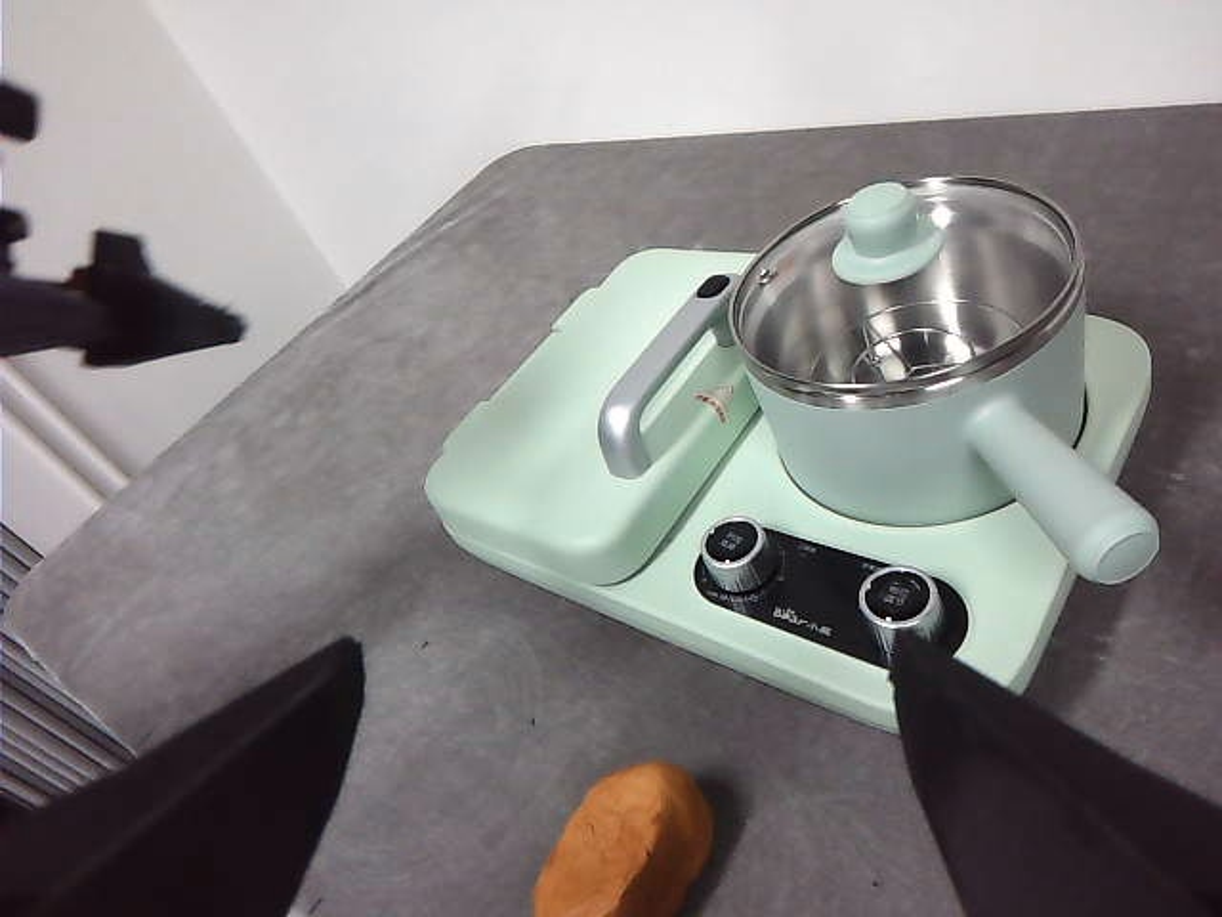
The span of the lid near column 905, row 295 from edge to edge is 9.6 cm.
